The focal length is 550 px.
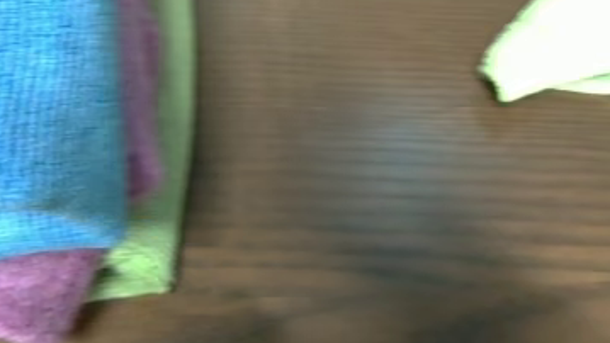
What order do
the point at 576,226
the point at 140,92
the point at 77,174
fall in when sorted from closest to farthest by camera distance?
the point at 77,174
the point at 140,92
the point at 576,226

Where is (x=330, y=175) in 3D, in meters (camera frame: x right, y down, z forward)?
(0.010, 0.002, 0.209)

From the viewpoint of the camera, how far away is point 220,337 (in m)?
0.179

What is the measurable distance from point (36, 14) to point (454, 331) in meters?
0.146

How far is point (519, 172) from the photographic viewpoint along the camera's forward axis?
208 millimetres

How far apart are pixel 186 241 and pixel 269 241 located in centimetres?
2.8

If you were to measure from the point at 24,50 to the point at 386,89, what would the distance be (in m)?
0.140

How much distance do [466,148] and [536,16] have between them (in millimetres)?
65

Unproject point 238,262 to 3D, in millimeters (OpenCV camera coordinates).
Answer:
(-22, 31, 192)

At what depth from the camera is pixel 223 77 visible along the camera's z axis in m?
0.234

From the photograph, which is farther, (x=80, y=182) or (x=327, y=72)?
(x=327, y=72)

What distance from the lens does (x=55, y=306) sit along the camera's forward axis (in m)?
0.157

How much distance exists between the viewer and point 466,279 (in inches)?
7.33

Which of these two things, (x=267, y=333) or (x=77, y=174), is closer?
(x=77, y=174)

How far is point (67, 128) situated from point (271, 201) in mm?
91

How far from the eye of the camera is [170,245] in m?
0.184

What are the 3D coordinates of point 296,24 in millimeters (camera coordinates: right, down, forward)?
(-3, -65, 250)

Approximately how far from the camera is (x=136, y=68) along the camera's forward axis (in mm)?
172

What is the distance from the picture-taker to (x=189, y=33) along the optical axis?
227 mm

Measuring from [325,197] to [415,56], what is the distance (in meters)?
0.080

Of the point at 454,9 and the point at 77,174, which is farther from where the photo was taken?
the point at 454,9

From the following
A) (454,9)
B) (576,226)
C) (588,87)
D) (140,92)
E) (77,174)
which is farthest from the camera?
(454,9)

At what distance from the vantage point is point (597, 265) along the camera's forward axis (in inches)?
7.35
